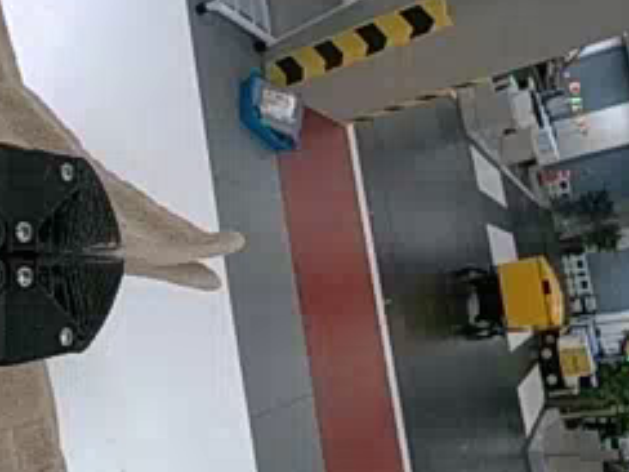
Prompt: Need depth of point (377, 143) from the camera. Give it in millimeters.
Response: roughly 3662 millimeters

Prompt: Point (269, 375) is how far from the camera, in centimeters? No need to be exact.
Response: roughly 203 centimeters

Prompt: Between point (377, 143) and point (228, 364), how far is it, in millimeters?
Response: roughly 3258 millimeters

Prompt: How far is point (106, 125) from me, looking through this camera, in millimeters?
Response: roughly 454 millimeters

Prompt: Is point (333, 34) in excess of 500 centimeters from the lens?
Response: no

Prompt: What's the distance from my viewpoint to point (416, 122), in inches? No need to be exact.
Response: roughly 185 inches

